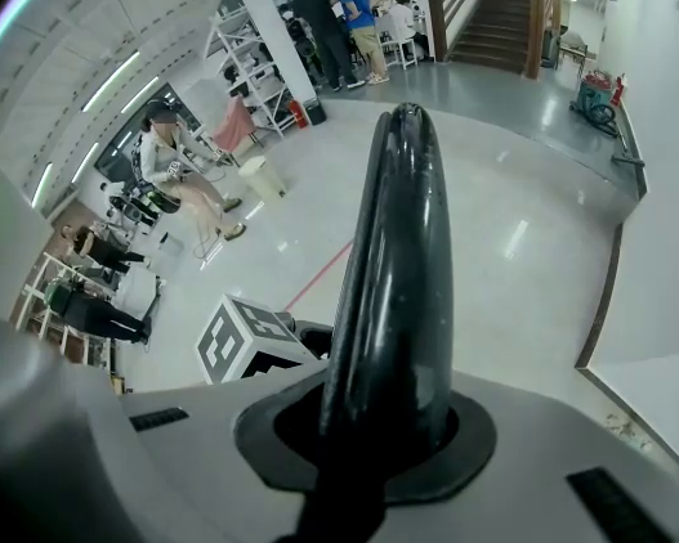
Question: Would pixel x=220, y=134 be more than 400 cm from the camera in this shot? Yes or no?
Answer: no

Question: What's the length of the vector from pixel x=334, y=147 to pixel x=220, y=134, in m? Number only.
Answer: 1.848

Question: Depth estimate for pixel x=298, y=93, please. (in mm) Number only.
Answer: 2126

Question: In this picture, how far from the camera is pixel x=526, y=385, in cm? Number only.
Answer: 57.6

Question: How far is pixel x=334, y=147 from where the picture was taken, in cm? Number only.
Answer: 188.9

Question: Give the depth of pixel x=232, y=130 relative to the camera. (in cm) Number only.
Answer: 234.4

